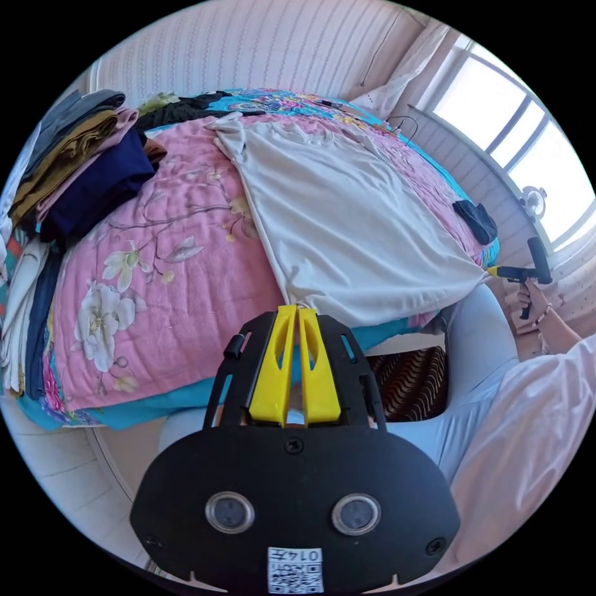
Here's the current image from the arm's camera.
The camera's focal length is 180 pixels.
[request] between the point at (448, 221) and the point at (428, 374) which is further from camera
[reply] The point at (448, 221).
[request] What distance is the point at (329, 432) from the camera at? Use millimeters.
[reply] 48 mm.
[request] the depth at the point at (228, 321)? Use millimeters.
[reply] 248 mm.
